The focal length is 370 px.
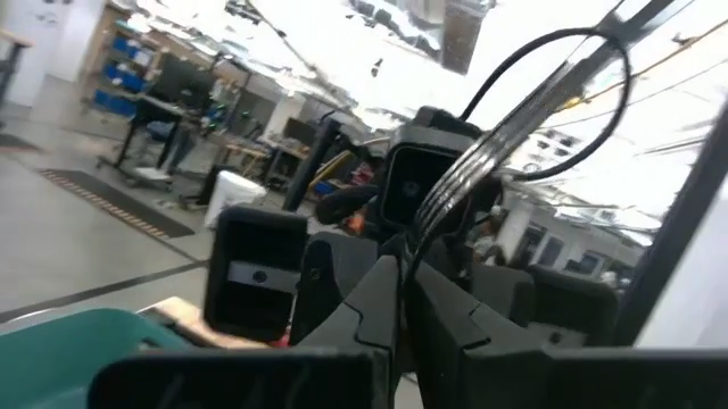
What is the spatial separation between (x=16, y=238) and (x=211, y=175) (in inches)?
92.51

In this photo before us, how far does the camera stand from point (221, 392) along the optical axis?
36 mm

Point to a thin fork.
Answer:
[501, 136]

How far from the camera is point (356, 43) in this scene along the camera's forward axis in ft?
15.535

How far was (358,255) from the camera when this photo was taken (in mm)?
157

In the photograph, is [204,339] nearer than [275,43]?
Yes

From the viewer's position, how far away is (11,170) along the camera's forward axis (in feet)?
10.317

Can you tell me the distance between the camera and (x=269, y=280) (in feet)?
0.564

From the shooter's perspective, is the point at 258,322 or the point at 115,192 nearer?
the point at 258,322

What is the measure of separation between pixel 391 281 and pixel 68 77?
7000 mm

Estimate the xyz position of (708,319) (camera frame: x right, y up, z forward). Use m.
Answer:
(3.123, -1.026, 3.344)

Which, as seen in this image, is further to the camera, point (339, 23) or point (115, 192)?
point (339, 23)

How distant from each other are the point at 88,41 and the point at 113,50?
42.0 centimetres

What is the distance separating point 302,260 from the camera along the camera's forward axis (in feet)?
0.569

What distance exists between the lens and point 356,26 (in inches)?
177.11

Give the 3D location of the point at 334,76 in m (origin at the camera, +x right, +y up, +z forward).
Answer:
(-0.458, 1.859, 5.203)

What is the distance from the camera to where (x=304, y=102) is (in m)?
5.433

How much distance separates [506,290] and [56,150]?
536.4 centimetres
